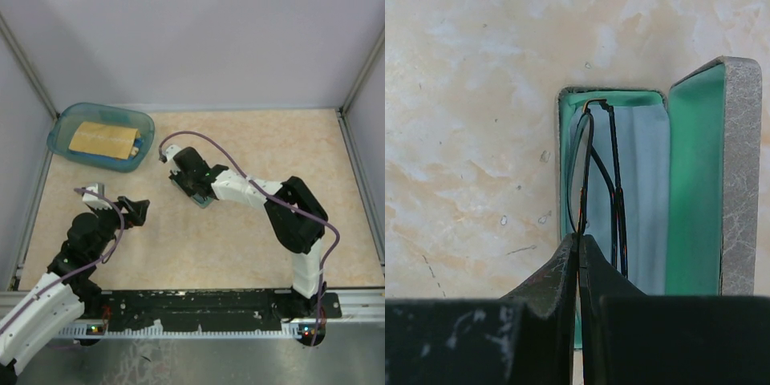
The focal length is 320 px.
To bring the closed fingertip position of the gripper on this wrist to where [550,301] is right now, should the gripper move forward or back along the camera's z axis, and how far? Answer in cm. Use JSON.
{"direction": "back", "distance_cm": 7.8}

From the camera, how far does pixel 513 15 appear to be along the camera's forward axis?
0.18 meters

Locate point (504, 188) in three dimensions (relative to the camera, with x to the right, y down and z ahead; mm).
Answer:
(-45, -3, 195)

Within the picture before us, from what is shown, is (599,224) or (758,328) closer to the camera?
(758,328)

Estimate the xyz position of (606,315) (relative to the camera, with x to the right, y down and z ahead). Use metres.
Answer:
(0.003, 0.014, 0.035)

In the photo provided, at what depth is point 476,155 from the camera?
0.19 meters

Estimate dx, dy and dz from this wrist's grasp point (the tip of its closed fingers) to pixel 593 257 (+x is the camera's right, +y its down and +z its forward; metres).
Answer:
(0.004, 0.001, -0.042)

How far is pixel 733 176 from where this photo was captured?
4.87 inches

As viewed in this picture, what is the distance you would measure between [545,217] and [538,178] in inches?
0.99

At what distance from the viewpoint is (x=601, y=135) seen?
0.593 ft

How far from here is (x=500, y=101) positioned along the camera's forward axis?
18.9 cm

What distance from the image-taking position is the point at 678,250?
0.17m

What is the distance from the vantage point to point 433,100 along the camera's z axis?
185mm

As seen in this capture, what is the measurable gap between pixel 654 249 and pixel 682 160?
0.184 ft

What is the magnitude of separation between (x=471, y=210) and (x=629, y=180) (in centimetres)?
9.8

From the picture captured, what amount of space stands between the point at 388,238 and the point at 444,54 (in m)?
0.11

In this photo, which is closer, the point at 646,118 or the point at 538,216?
the point at 646,118

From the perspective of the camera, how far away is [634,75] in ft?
0.65

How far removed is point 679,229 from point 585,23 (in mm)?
134

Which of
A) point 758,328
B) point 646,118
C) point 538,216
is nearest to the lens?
point 758,328

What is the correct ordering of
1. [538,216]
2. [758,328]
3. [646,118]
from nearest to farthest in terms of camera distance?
1. [758,328]
2. [646,118]
3. [538,216]

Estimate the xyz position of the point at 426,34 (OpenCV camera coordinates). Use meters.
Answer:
(-0.086, -0.090, 0.180)

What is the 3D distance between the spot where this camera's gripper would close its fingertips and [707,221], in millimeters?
59

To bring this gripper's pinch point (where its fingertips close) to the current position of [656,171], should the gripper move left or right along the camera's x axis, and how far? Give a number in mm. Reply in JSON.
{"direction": "right", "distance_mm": 44}

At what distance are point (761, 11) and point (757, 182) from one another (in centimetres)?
14.8

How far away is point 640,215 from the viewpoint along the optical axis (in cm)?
18.8

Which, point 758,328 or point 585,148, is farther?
point 585,148
